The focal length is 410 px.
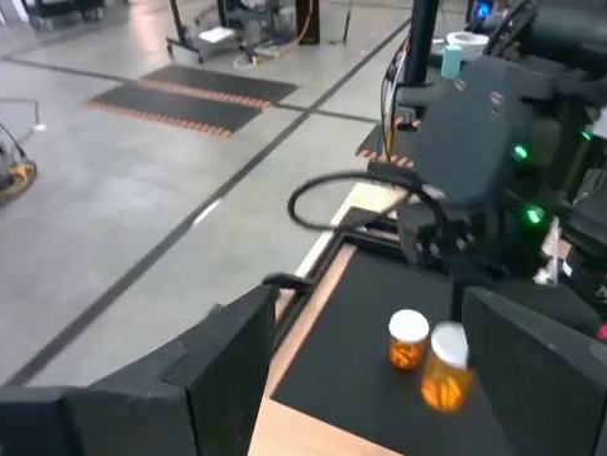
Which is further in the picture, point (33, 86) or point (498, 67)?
point (33, 86)

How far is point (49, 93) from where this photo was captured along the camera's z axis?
3536 millimetres

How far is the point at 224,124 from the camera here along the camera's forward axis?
9.636 feet

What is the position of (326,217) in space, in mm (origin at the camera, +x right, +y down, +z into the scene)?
(122, -54, 2068)

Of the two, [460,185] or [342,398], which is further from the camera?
[342,398]

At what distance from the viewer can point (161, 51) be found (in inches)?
166.47

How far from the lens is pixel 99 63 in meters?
4.04

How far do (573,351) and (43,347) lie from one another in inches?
73.95

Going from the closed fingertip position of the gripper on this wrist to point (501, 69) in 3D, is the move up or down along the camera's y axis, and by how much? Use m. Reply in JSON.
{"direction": "up", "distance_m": 0.102}

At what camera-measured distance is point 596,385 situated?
56mm

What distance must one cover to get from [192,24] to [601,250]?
486.5 cm

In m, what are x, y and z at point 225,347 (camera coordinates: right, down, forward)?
(-0.013, 0.021, 0.071)

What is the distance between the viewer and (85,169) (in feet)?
8.46

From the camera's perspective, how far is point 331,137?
2731mm

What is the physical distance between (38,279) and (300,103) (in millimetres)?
2081

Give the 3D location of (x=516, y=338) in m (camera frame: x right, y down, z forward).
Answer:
(0.041, 0.022, 0.076)

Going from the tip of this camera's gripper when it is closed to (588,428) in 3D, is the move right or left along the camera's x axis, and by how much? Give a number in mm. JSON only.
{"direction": "right", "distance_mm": 25}

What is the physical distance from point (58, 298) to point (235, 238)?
77.4 cm

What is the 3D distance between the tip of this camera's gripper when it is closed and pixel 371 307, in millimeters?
491

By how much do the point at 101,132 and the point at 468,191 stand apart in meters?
3.18

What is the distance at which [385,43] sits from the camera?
162.49 inches

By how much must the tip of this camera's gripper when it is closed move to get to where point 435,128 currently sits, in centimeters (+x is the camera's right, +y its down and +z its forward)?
(6.0, -7.9, 12.8)

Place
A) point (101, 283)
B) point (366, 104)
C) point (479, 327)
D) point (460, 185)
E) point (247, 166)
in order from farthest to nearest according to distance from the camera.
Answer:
point (366, 104) → point (247, 166) → point (101, 283) → point (460, 185) → point (479, 327)

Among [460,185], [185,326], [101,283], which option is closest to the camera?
[460,185]

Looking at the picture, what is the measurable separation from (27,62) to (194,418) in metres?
5.13

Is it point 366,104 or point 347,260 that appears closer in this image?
point 347,260

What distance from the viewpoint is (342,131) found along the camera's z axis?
9.137 feet
